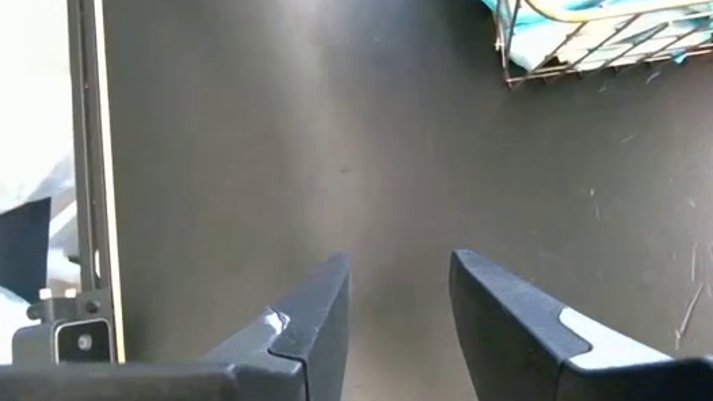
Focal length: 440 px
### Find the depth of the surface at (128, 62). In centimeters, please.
33.1

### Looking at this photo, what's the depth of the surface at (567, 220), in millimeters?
289

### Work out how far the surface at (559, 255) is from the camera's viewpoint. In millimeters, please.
286

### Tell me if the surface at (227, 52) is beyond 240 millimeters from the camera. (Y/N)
Y

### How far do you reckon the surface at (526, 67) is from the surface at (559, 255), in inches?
5.0

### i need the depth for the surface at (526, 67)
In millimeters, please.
289

